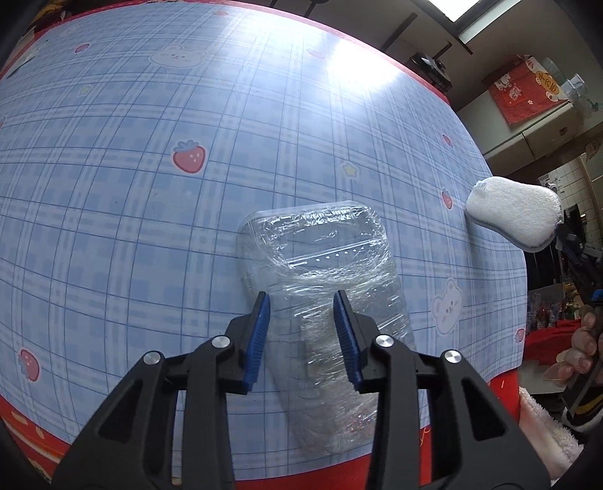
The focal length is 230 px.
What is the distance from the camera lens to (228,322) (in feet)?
0.426

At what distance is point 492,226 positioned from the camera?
22.6cm

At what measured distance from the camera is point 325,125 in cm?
20.9

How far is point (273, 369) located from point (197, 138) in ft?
0.570

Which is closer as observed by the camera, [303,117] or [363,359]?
[363,359]

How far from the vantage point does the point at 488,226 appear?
23.3 centimetres

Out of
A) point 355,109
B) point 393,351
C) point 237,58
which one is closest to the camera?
point 393,351

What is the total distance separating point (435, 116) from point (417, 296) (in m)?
0.365

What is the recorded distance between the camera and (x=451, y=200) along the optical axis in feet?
0.892

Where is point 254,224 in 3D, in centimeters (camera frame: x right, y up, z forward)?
(-3.1, 1.1, 14.8)

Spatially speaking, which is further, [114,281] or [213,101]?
[213,101]

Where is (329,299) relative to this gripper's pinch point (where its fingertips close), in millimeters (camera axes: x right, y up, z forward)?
(18, -2, 12)

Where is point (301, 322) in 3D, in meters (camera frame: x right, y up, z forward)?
(0.000, -0.049, 0.135)

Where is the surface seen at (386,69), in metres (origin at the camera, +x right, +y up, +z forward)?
(0.162, 0.330, 0.333)

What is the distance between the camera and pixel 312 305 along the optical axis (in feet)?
0.456

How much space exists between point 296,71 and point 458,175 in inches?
11.54

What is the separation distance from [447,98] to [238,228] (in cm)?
195.5

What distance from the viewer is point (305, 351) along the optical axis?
0.130 metres

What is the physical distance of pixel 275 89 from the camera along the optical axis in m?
0.199

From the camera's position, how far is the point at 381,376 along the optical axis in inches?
2.47

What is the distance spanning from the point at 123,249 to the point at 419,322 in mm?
244

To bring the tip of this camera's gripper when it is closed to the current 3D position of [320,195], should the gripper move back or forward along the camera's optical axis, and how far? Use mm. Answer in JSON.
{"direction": "forward", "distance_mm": 52}

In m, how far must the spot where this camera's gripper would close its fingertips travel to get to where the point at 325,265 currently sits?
0.032

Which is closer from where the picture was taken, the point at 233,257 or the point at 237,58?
the point at 233,257

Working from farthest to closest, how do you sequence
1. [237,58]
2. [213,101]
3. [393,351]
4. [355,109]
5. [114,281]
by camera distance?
1. [355,109]
2. [237,58]
3. [213,101]
4. [114,281]
5. [393,351]

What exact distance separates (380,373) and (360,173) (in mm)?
181

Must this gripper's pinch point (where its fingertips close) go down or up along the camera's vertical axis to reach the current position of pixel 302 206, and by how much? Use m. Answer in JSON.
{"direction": "up", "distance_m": 0.061}
